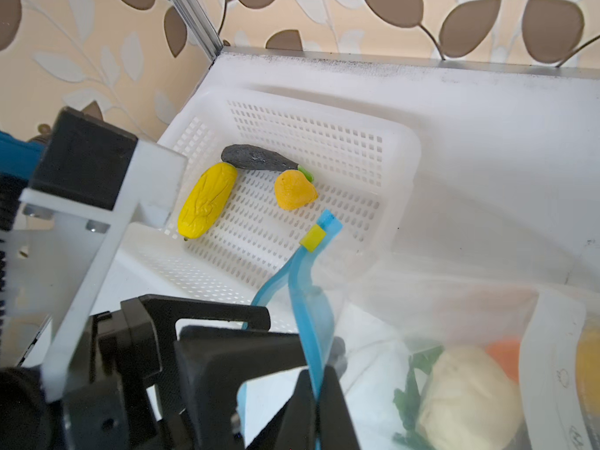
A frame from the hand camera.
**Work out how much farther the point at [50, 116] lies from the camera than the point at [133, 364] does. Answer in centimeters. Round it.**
Roughly 38 cm.

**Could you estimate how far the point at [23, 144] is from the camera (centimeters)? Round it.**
Roughly 10 cm.

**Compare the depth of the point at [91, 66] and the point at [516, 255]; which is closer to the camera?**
The point at [516, 255].

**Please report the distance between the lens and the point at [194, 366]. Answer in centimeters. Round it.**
Roughly 9 cm.

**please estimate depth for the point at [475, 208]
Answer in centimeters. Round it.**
Roughly 36 cm.

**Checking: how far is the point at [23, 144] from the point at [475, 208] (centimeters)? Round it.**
Roughly 40 cm.

